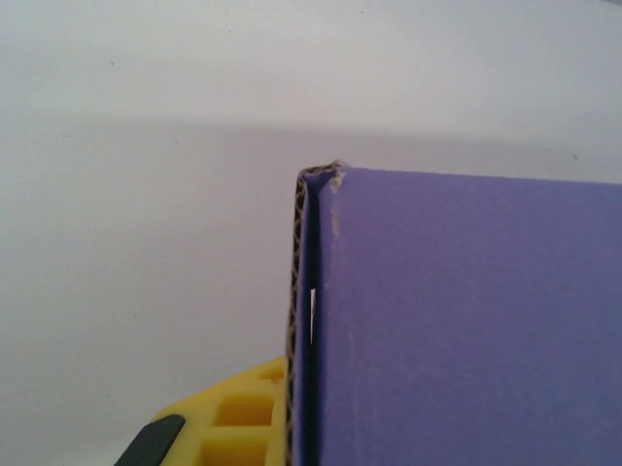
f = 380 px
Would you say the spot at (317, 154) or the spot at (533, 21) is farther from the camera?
The spot at (533, 21).
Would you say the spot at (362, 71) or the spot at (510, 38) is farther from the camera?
The spot at (510, 38).
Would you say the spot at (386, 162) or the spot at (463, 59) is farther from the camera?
The spot at (463, 59).
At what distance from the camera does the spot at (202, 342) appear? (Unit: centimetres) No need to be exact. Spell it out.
Sixteen centimetres.
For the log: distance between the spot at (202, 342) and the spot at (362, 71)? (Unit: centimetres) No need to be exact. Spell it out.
Twenty-one centimetres.
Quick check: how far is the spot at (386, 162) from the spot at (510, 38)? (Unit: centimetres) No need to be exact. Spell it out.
Twenty-three centimetres.
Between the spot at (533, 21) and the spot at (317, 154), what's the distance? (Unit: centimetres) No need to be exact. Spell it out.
Thirty-three centimetres.
